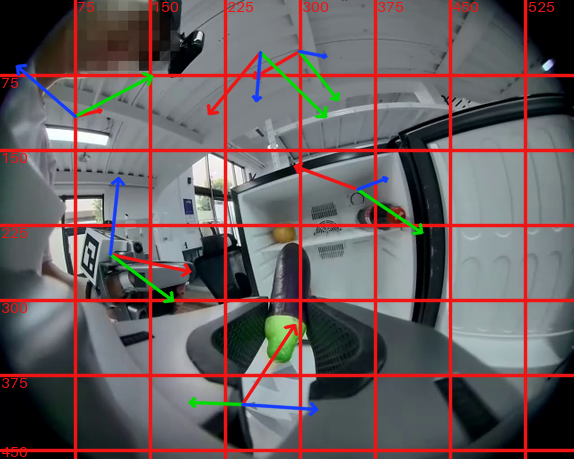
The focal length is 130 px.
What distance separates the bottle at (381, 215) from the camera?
24.0 cm.
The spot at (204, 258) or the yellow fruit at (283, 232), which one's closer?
The yellow fruit at (283, 232).
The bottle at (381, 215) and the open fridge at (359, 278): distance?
30.0 cm.
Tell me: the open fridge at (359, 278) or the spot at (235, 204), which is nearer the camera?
The spot at (235, 204).
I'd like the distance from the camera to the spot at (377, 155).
22.3 cm.
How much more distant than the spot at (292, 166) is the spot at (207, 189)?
393.1 cm.
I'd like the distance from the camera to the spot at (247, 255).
33.5 cm.
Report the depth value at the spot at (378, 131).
100.1 cm.
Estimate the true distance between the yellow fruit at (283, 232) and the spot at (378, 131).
145.6 cm.
